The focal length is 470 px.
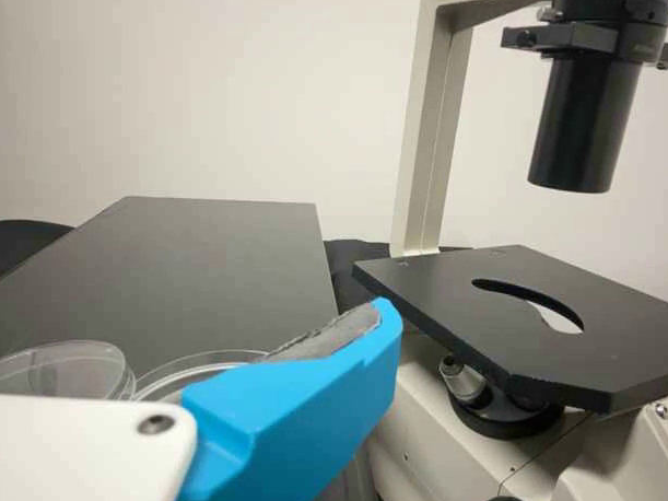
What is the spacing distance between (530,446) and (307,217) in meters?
0.364

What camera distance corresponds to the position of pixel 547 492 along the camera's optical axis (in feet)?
0.912

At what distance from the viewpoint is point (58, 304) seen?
0.326m

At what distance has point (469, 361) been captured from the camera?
0.845ft

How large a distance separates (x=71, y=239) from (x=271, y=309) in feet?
0.806

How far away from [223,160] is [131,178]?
20.3 cm

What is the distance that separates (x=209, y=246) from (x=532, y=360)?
1.026 ft

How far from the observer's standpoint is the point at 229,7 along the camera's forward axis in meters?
0.929

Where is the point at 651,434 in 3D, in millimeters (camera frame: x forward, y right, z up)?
(235, 154, -90)

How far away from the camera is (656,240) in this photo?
1117 millimetres

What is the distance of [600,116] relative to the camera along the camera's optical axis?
264 millimetres

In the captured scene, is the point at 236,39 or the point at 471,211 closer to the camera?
the point at 236,39

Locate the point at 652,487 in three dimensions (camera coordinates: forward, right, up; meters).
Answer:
(0.235, 0.155, -0.115)

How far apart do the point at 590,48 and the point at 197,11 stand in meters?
0.872

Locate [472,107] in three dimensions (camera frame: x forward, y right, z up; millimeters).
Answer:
(1009, 292, 301)

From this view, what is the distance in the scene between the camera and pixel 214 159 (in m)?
1.022

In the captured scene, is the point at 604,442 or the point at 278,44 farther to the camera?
the point at 278,44

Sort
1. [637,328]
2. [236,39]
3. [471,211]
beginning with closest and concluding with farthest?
[637,328] < [236,39] < [471,211]

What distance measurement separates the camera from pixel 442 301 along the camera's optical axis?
31.0 centimetres

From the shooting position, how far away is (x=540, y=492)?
279 mm

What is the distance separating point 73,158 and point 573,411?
103.6 centimetres

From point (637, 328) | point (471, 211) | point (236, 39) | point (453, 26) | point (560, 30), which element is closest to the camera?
point (560, 30)

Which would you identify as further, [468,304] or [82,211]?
[82,211]
